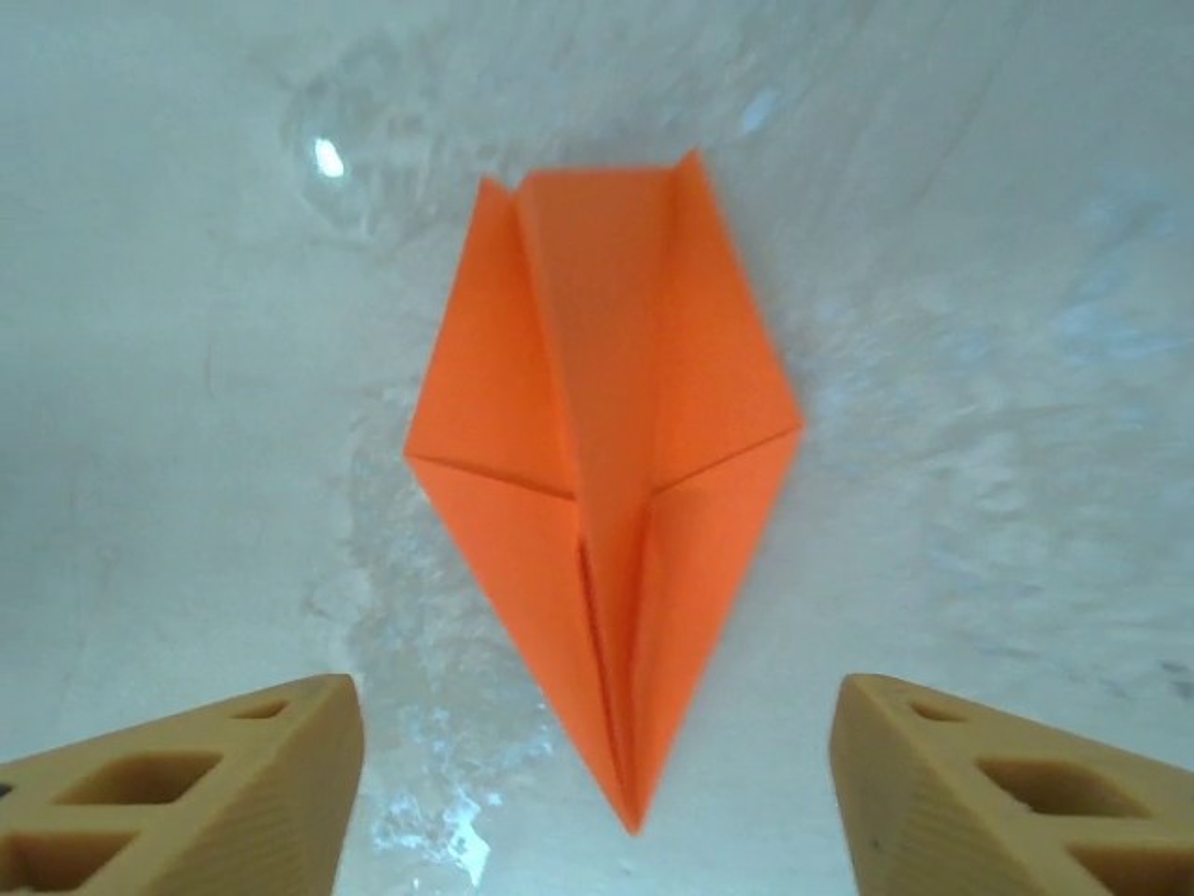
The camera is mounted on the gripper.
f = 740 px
Question: What's the physical length of the orange paper? Spell it out.
Answer: One hundred sixty-nine millimetres.

Question: Please work out how wide the orange paper is. Spell it out.
Answer: One hundred eleven millimetres.

